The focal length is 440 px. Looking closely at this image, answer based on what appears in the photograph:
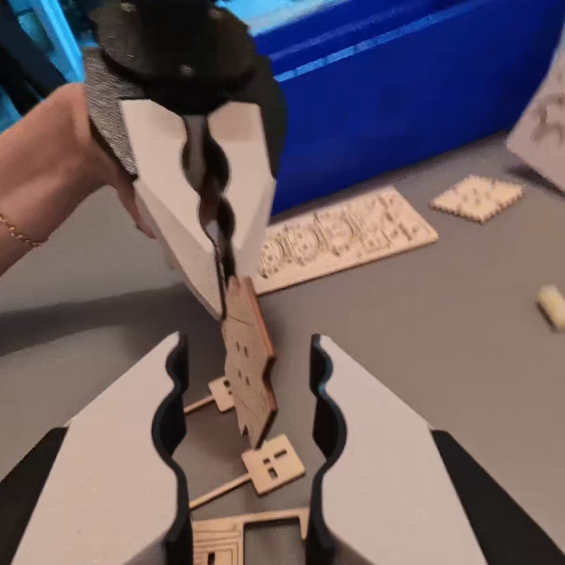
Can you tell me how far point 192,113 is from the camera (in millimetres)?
231

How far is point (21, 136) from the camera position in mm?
284

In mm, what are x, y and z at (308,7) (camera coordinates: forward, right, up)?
(1105, 43, 566)

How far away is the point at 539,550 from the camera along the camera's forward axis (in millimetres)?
64

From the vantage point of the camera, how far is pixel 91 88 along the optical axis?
0.672 ft

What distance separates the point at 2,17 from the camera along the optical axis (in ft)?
5.910

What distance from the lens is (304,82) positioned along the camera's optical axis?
36.3 cm

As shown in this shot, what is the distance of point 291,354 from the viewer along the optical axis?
0.268m

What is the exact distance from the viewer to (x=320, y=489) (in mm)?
73

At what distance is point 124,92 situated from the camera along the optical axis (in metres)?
0.209
